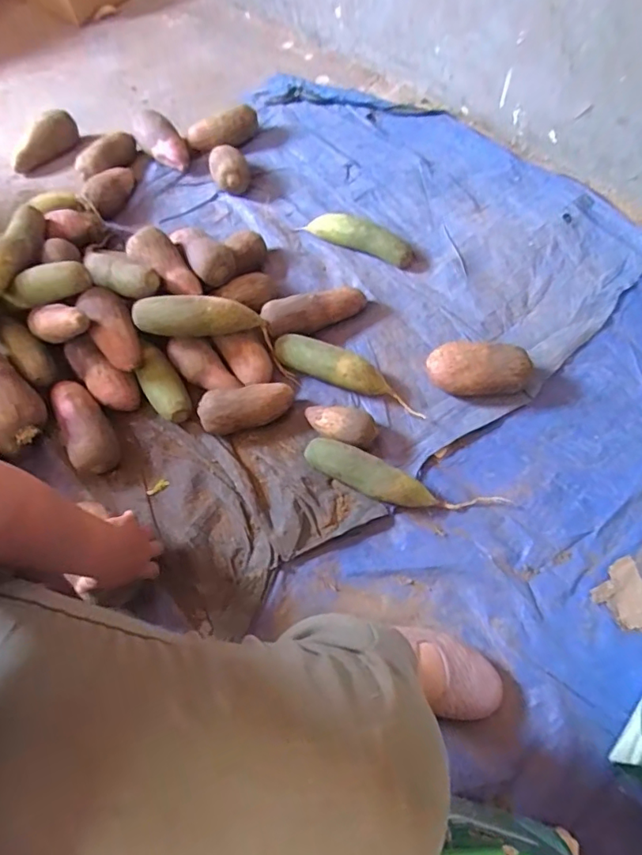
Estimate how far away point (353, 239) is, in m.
0.92
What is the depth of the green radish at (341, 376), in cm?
80.9
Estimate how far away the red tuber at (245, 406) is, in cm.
79.2
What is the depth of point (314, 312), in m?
0.83
